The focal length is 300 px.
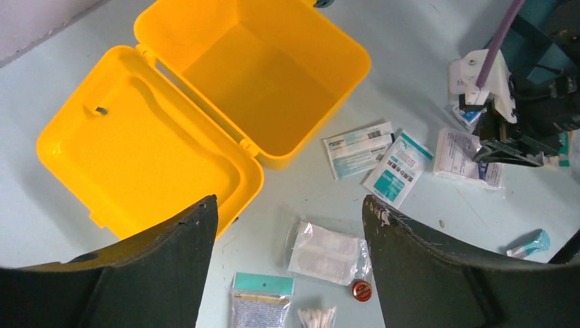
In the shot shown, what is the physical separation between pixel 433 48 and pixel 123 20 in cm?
47.5

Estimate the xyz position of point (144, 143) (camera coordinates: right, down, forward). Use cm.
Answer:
(-16.3, -2.3, 32.5)

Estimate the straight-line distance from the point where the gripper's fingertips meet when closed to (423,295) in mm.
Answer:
81

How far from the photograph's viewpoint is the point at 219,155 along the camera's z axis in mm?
311

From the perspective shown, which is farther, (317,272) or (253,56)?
(253,56)

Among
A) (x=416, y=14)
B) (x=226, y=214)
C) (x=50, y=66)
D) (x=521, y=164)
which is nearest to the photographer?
(x=226, y=214)

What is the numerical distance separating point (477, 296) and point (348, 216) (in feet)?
1.165

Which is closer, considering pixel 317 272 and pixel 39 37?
pixel 317 272

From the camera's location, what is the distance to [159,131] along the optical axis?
0.323 metres

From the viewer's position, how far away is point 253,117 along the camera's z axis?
418mm

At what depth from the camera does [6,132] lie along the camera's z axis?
15.68 inches

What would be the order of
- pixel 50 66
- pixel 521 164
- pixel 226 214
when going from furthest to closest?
pixel 50 66 > pixel 521 164 > pixel 226 214

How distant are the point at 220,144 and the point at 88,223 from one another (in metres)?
0.231

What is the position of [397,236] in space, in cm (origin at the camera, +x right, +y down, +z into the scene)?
(3.6, 2.4, 9.9)

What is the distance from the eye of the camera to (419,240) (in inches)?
3.38

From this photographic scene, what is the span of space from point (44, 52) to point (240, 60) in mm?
282

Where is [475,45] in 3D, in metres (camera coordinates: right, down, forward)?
(0.291, -0.189, 0.463)

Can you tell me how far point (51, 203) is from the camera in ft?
1.266

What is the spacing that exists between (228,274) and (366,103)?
308 mm

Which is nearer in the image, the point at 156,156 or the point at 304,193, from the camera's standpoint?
the point at 156,156

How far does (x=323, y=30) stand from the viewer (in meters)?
0.329

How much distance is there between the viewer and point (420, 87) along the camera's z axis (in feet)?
1.461

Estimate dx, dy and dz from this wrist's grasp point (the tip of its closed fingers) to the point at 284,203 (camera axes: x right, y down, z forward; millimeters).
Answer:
(-9, 35, 255)

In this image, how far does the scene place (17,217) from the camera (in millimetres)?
381

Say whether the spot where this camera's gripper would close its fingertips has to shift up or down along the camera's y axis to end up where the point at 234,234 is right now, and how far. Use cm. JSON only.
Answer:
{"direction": "down", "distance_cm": 7.4}

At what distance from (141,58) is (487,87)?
0.344 meters

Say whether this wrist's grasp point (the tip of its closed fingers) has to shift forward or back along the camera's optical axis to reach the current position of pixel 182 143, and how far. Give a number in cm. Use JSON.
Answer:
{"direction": "forward", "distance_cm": 17.1}
